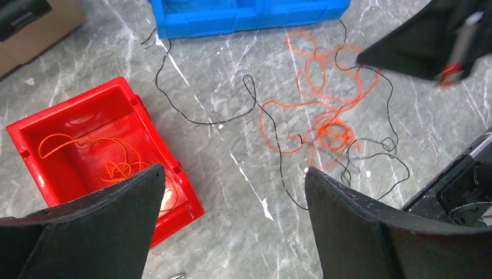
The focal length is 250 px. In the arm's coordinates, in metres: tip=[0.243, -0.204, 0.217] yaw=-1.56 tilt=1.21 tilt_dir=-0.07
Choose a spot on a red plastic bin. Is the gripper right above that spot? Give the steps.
Red plastic bin: at (105, 113)
Going straight down, the gripper lands at: (209, 199)
Gap right in the picture ≈ -0.134 m
Gap up in the picture ≈ 0.095 m
Picture right, in the arm's axes = (cos(yaw), sin(yaw)) = (cos(-1.56), sin(-1.56)) = (0.011, -1.000)
Picture up, in the arm's axes = (-sin(yaw), cos(yaw)) = (1.000, 0.011)
Move = gap right * picture right + gap up * picture up = -0.134 * (0.011, -1.000) + 0.095 * (1.000, 0.011) = (0.094, 0.135) m
Goal = tip + move = (0.243, -0.204) + (0.094, 0.135) = (0.337, -0.069) m
Length of the move = sqrt(0.094^2 + 0.135^2) = 0.165 m
Lined up (within 0.02 m)? 0.165 >= 0.02, so no
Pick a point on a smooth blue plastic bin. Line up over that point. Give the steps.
Smooth blue plastic bin: at (187, 17)
Going straight down, the gripper lands at: (209, 199)
Gap right in the picture ≈ -0.047 m
Gap up in the picture ≈ 0.234 m
Picture right, in the arm's axes = (cos(yaw), sin(yaw)) = (cos(-1.56), sin(-1.56)) = (0.011, -1.000)
Picture up, in the arm's axes = (-sin(yaw), cos(yaw)) = (1.000, 0.011)
Move = gap right * picture right + gap up * picture up = -0.047 * (0.011, -1.000) + 0.234 * (1.000, 0.011) = (0.233, 0.050) m
Goal = tip + move = (0.243, -0.204) + (0.233, 0.050) = (0.476, -0.154) m
Length of the move = sqrt(0.233^2 + 0.050^2) = 0.238 m
Already lined up (within 0.02 m)? 0.238 >= 0.02, so no
